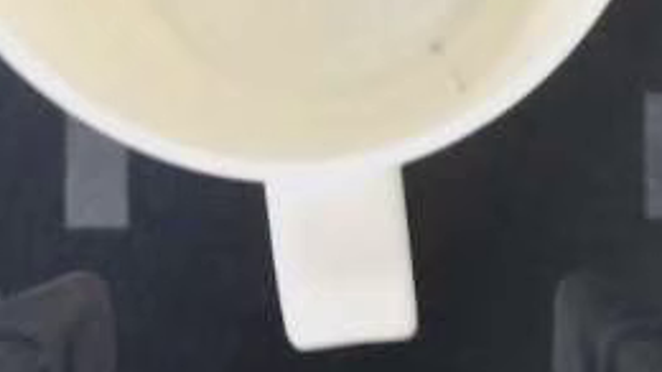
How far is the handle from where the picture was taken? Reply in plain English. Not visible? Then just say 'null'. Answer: Around 175 mm.
